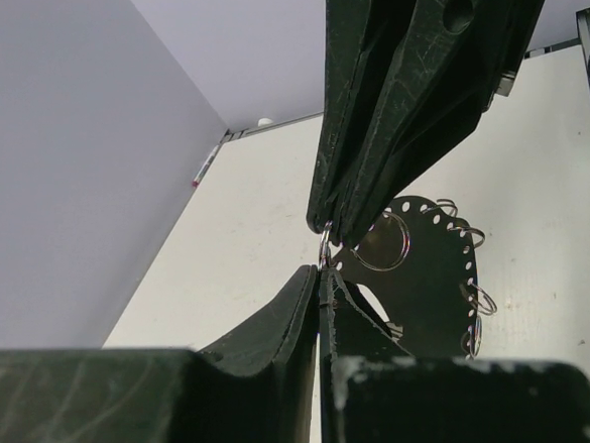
The estimated distance from the surface at [380, 12] to the surface at [0, 162] is 69.2cm.
Between the surface at [409, 70] and the surface at [0, 162], the nearer to the camera turns out to be the surface at [409, 70].
In this photo, of the surface at [108, 48] and the surface at [380, 12], the more distant one is the surface at [108, 48].
The depth at the surface at [248, 83] is 93.7cm.
The surface at [276, 106] is at a depth of 95.8cm.
The surface at [129, 51] appears at a camera distance of 86.2cm.
